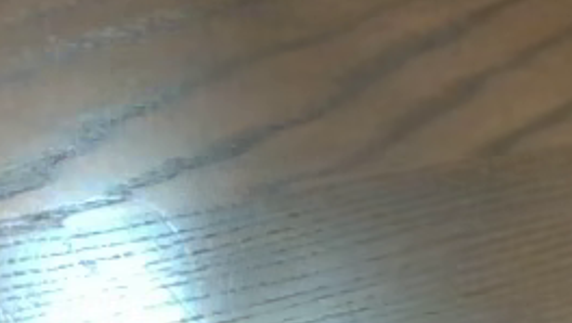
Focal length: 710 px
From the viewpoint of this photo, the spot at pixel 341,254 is 0.25 meters away.
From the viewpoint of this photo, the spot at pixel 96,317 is 0.26 meters away.
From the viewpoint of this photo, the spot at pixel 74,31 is 0.22 meters away.
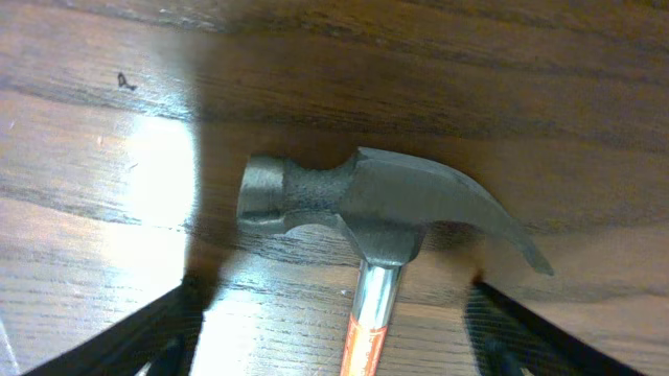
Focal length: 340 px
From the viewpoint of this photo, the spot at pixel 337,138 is 0.07 meters away.
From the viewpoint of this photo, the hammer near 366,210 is 0.07 meters away.
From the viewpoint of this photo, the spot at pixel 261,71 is 0.07 meters away.
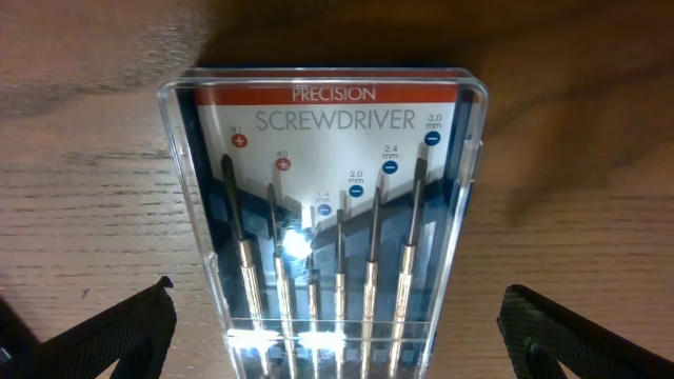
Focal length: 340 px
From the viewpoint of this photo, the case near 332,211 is 0.10 meters away.
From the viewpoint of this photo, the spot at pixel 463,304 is 0.13 meters away.
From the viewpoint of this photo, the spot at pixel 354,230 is 0.10 meters away.
